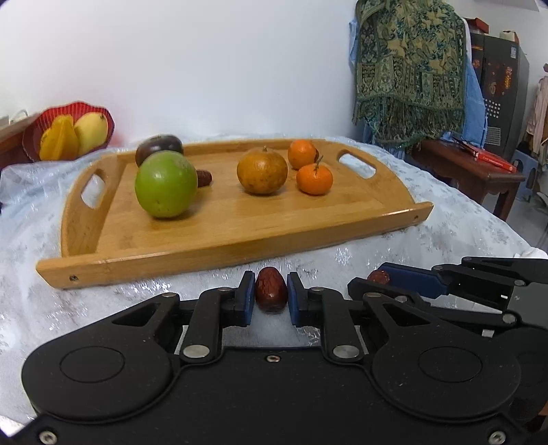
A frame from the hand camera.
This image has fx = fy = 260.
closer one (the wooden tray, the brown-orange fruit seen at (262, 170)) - The wooden tray.
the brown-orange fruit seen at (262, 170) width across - 5 centimeters.
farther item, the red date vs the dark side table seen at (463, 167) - The dark side table.
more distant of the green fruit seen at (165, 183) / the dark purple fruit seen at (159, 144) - The dark purple fruit.
